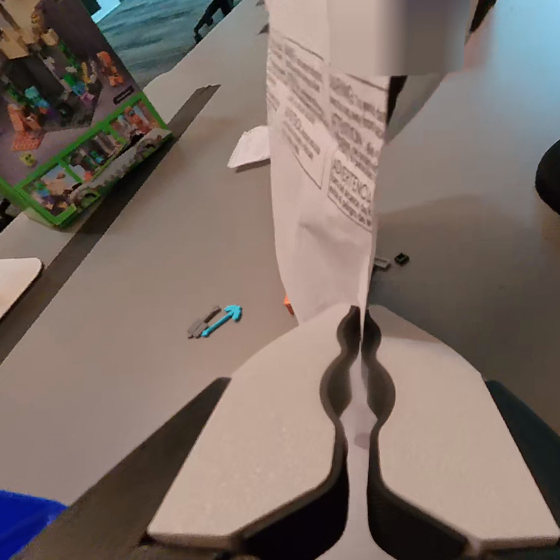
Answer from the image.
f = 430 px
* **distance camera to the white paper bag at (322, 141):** 13.8 centimeters
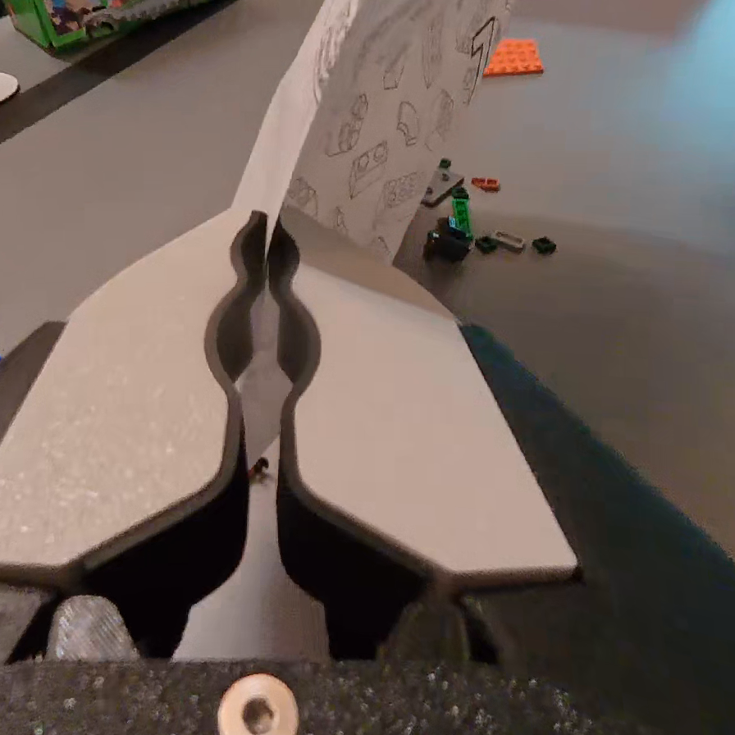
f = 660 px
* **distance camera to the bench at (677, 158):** 39.1 centimeters
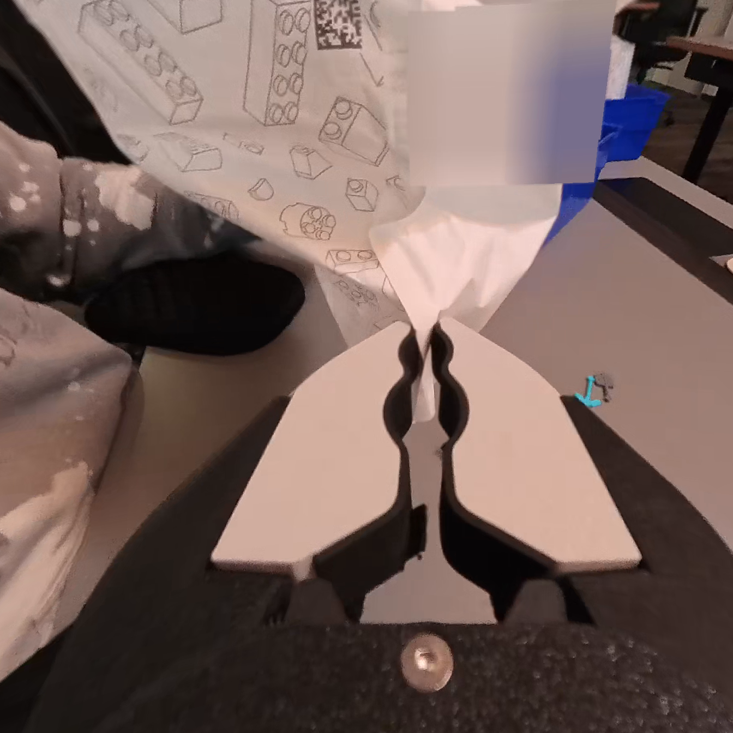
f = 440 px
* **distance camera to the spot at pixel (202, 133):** 14.1 centimeters
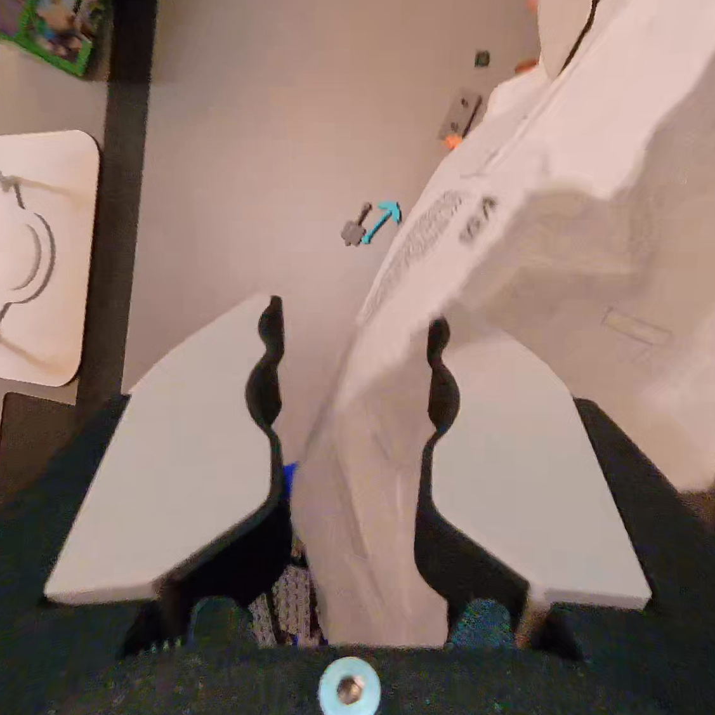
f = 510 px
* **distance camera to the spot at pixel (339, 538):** 17.4 centimeters
